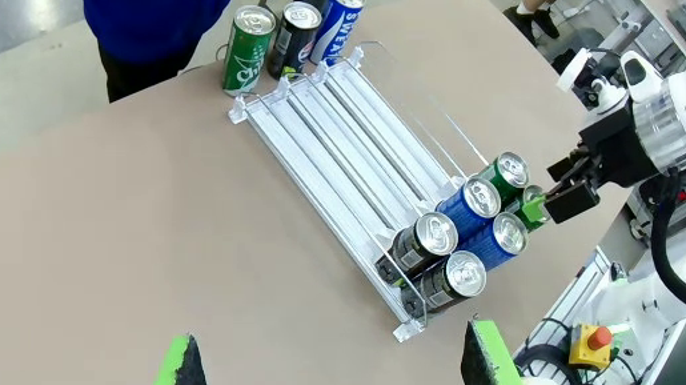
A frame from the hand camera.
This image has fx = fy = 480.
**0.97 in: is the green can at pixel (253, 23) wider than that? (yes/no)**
Yes

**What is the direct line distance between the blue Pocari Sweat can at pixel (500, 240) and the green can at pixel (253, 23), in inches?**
15.3 in

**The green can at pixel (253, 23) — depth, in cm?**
56.2 cm

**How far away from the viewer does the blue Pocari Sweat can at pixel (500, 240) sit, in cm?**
50.9 cm

